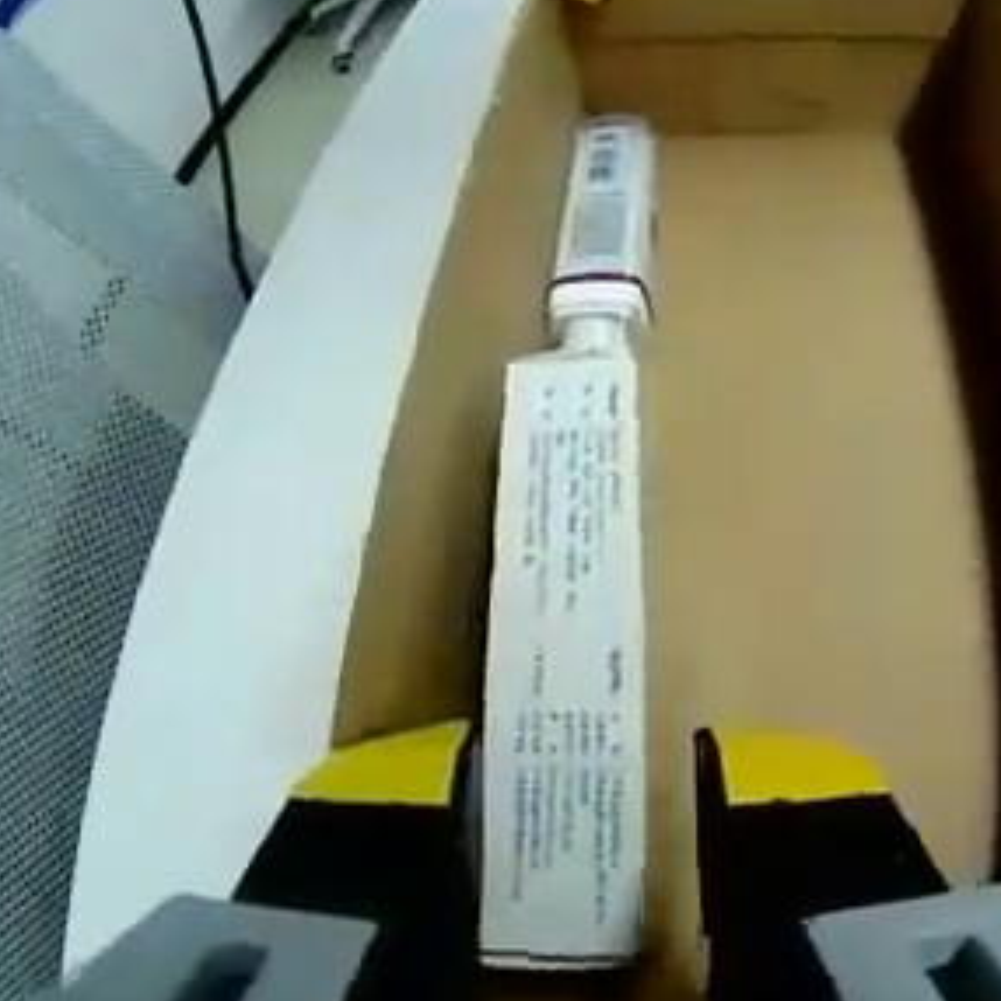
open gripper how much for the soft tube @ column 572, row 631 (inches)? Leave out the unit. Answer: 1.0
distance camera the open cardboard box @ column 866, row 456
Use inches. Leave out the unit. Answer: 7.7
